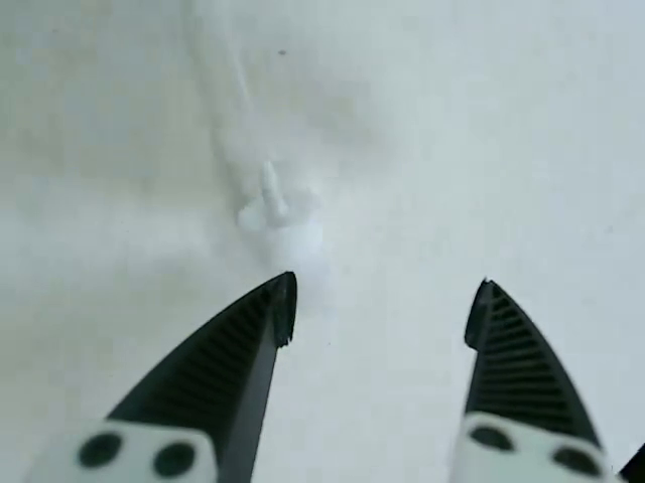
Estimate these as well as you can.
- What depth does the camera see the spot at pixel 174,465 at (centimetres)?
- 7.1 cm
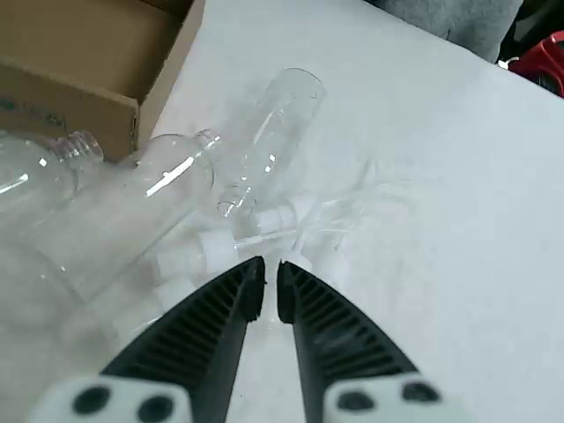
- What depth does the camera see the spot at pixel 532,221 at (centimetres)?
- 33.6 cm
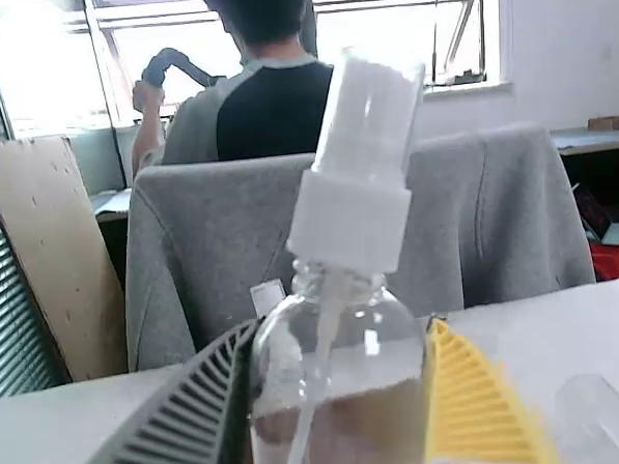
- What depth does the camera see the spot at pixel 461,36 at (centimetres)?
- 241.5 cm
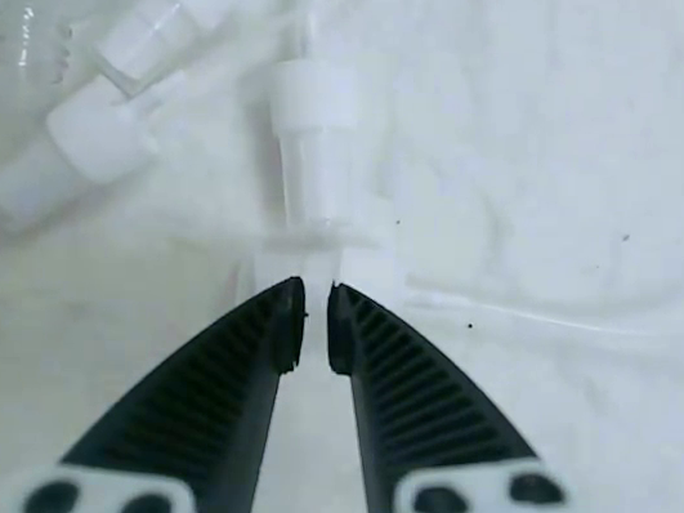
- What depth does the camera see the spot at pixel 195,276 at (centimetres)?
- 17.6 cm
